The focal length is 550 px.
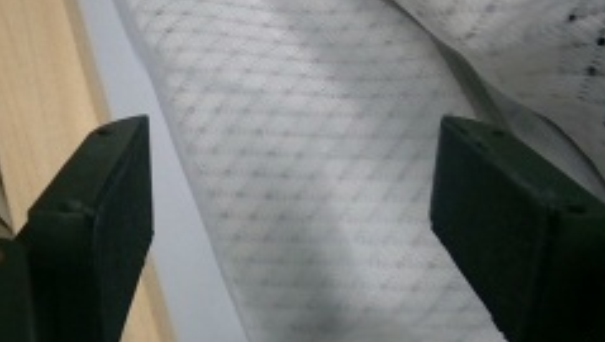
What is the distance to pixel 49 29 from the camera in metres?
0.185

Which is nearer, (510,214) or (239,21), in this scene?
(510,214)

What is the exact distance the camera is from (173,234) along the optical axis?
0.515 ft

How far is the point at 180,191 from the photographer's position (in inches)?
6.25

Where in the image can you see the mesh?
(307, 74)

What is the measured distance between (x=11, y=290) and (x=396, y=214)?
10.9 cm

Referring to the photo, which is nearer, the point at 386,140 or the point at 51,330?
the point at 51,330

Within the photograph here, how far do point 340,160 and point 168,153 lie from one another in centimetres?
5.0

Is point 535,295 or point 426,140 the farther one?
point 426,140

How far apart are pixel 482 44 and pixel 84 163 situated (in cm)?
12.2

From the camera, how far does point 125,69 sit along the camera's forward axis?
16.5cm

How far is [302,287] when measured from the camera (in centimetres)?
15.1

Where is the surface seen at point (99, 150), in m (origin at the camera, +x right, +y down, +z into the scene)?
(-0.032, -0.003, 0.084)

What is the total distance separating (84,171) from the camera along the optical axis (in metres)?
0.078

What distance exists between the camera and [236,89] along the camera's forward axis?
160 millimetres

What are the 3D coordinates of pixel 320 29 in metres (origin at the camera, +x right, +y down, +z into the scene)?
(0.005, -0.042, 0.163)

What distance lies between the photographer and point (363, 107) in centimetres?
15.7

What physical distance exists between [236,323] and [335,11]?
3.71 inches
